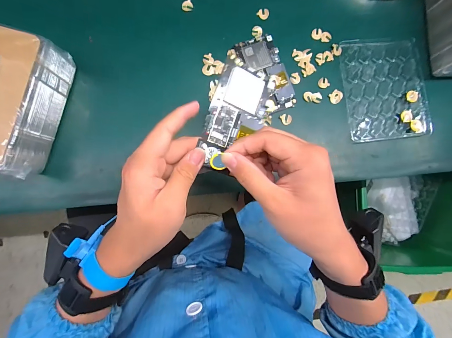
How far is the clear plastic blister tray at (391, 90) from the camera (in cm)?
42.3
